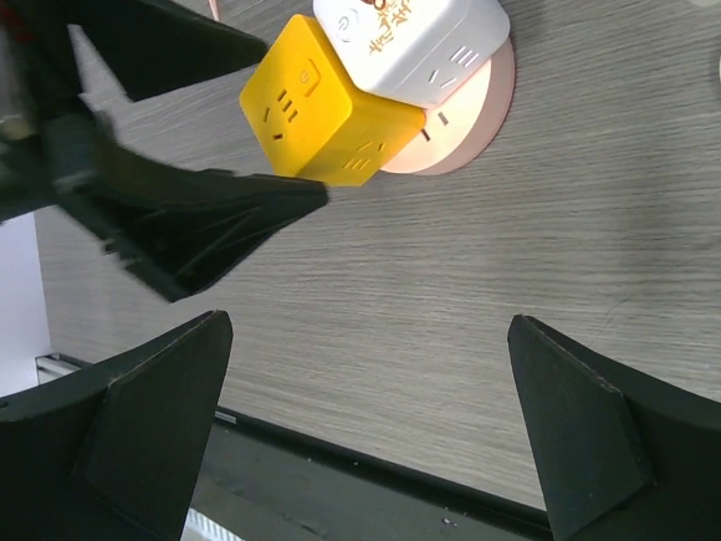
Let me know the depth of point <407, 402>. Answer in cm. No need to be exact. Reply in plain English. It's roughly 32 centimetres from the lens.
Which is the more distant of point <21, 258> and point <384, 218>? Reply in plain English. Point <21, 258> is further.
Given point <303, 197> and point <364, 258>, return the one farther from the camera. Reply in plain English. It would be point <364, 258>.
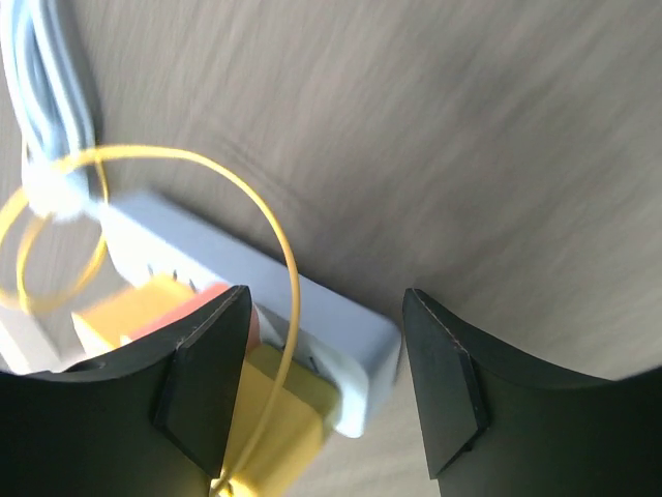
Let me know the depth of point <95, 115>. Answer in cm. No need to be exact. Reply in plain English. It's roughly 24 centimetres from the lens.
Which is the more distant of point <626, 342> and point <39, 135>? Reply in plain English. Point <39, 135> is further.
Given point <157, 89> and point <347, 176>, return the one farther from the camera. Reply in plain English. It would be point <157, 89>.
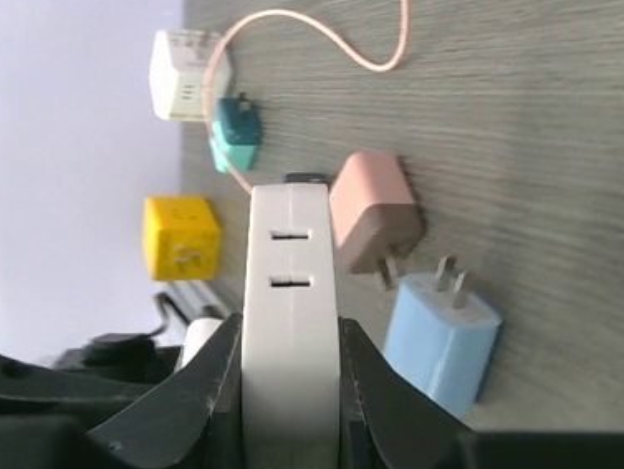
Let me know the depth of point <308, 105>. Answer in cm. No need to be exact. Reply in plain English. It's roughly 41 centimetres from the lens.
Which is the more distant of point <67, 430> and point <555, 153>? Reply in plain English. Point <555, 153> is further.
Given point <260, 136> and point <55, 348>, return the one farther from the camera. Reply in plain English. It would be point <55, 348>.
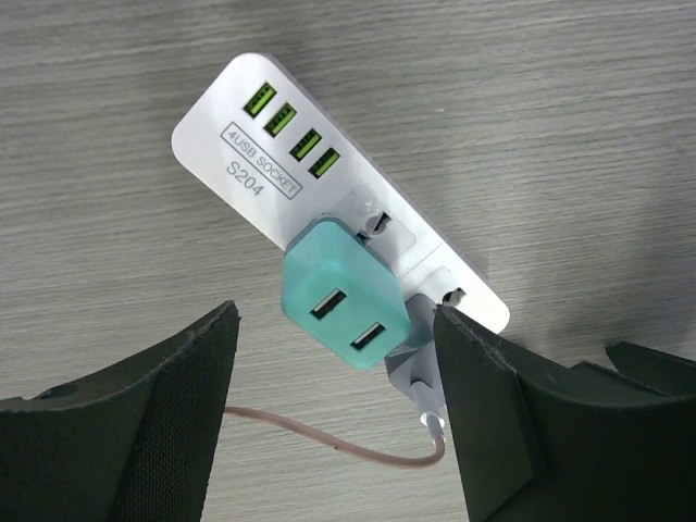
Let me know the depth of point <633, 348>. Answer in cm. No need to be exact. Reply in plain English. It's roughly 23 centimetres from the lens.
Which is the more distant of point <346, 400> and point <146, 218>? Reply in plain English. Point <346, 400> is further.
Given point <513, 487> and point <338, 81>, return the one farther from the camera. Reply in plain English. It would be point <338, 81>.
